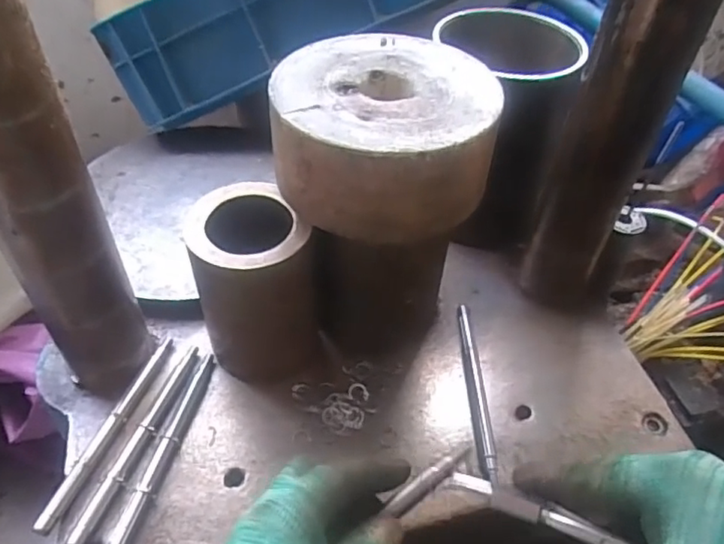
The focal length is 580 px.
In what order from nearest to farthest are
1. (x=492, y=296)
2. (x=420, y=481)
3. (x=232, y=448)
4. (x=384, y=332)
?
1. (x=420, y=481)
2. (x=232, y=448)
3. (x=384, y=332)
4. (x=492, y=296)

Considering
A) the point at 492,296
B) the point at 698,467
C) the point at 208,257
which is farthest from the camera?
the point at 492,296

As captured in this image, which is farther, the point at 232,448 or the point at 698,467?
the point at 232,448

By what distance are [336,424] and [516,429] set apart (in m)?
0.14

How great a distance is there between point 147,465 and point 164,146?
37.5 cm

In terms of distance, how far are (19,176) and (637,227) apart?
467 millimetres

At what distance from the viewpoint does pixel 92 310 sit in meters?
0.41

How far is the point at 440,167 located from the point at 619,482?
0.19 m

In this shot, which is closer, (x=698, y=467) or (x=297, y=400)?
(x=698, y=467)

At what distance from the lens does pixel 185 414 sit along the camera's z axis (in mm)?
437

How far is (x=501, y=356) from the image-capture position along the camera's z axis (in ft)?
1.62

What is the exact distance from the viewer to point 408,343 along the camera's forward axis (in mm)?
489

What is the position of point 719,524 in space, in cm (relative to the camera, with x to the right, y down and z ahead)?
(15.9, 11.2, 25.8)

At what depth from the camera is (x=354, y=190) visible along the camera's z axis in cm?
33.9

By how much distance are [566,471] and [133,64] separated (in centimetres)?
55.7

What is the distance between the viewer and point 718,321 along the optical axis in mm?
590

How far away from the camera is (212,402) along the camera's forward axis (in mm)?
454

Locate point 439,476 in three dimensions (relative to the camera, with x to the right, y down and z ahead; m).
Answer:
(0.043, 0.113, 0.321)

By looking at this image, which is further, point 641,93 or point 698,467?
point 641,93

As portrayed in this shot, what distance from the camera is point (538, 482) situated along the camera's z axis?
1.045 feet

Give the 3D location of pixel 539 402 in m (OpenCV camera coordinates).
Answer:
(0.143, 0.105, 0.466)

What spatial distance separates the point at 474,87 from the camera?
1.225 feet

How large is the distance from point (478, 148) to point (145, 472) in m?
0.31
